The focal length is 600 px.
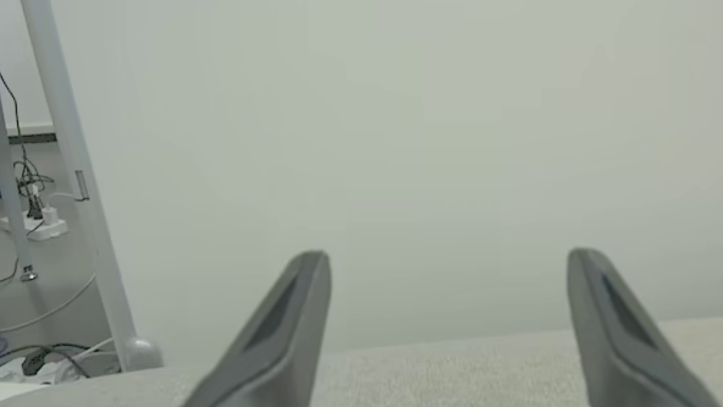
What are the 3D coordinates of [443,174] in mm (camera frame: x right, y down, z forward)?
(90, -32, 643)

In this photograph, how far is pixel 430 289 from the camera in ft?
2.277

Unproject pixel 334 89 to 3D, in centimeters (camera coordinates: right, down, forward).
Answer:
(-2.7, -11.5, 61.5)

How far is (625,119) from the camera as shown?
614 mm

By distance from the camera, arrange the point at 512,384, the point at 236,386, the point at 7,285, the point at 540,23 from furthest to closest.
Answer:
the point at 7,285, the point at 540,23, the point at 512,384, the point at 236,386

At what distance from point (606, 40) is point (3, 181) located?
1.379 metres

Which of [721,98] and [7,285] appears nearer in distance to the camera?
[721,98]

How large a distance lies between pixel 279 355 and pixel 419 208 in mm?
583

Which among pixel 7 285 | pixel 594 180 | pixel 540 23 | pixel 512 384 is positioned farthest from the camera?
pixel 7 285

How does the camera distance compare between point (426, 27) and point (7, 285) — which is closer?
point (426, 27)

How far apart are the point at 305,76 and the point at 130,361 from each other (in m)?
0.408

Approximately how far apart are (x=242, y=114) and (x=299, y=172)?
0.273 ft

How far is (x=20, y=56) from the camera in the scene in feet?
8.573

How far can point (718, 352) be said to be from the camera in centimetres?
39.8

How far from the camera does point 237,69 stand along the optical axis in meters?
0.612

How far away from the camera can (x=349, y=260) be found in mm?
684

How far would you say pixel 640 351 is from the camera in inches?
3.00

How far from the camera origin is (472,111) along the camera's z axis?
617mm

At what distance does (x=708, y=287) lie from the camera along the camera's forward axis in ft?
2.243

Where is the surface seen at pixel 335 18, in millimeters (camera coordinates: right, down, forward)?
(-24, -179, 589)

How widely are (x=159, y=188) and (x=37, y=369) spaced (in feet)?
2.049

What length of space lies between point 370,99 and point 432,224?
0.155m

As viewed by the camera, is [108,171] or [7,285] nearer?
[108,171]
